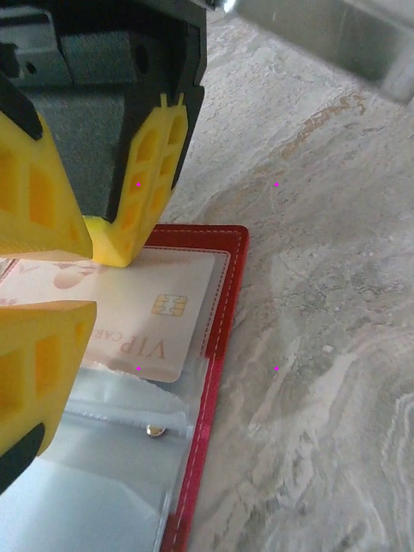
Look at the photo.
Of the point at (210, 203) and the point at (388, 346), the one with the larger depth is the point at (210, 203).
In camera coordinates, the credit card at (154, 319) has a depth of 11.8 centimetres.
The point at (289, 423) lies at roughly 9.5 centimetres from the camera.
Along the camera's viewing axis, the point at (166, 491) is 8.6 centimetres out.
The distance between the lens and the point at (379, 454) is 8.6 centimetres.
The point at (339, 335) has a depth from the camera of 10.7 centimetres.
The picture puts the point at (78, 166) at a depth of 9.2 centimetres.
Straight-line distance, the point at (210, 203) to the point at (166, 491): 11.4 centimetres.
